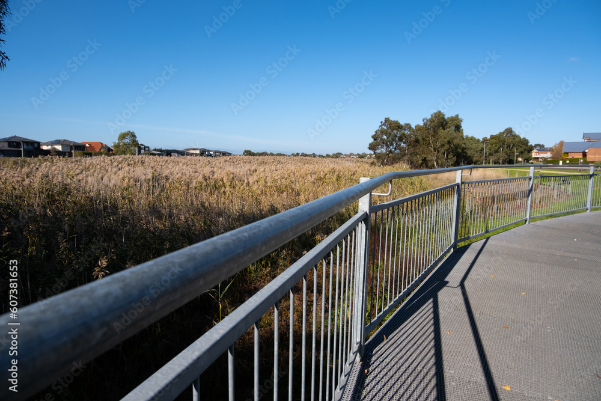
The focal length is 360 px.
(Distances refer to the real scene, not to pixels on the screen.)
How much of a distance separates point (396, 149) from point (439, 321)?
134 feet

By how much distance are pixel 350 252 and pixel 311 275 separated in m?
2.25

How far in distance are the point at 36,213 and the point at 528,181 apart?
899 centimetres

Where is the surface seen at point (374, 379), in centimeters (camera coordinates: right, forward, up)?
(55, 267, -132)

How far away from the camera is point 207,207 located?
6637 millimetres

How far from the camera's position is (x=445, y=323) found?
11.5ft

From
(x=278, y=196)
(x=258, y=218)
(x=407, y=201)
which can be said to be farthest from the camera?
(x=278, y=196)

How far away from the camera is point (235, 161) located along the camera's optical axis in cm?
2067

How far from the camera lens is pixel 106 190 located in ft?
22.6

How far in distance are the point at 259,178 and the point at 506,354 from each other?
8400 millimetres

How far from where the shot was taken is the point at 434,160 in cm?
4191

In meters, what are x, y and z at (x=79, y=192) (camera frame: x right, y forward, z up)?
(-3.98, 6.51, 0.15)

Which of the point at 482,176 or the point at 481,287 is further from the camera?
the point at 482,176

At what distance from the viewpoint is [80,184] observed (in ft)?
22.7

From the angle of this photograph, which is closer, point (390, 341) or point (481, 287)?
point (390, 341)

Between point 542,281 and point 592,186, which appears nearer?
point 542,281

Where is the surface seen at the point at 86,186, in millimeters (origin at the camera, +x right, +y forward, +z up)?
(-4087, 6887, 275)

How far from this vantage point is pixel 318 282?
15.7 feet

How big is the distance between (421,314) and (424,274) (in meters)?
0.99

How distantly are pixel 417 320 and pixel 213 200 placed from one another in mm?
4759

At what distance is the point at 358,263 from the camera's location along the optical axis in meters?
2.74

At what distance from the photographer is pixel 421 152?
42562 millimetres

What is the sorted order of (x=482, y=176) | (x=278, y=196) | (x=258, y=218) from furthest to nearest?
(x=482, y=176) > (x=278, y=196) > (x=258, y=218)
